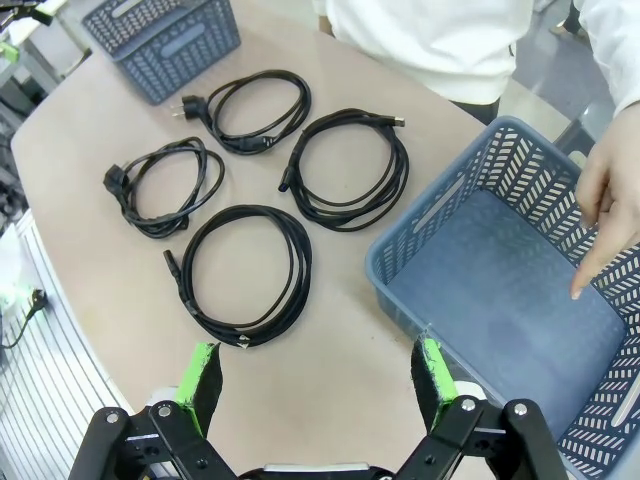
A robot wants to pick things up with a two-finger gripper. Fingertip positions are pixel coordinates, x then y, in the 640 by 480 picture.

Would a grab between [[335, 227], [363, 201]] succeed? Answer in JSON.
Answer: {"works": false, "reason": "finger_hits_object"}

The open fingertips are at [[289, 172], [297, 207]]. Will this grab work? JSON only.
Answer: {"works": false, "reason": "off_balance"}

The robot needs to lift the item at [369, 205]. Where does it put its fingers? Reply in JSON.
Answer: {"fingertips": [[381, 160], [415, 157]]}

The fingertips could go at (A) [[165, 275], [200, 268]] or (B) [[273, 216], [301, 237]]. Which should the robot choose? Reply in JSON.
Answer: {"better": "A", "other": "too_narrow"}

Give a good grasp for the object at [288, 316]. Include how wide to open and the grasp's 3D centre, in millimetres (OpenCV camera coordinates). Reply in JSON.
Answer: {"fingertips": [[274, 241], [300, 212]], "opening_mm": 47, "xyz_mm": [-39, -25, 432]}

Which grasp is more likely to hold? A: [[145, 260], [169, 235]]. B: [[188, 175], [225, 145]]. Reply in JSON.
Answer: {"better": "B", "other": "finger_hits_object"}

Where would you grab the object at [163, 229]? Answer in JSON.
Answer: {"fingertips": [[191, 160], [211, 141]]}

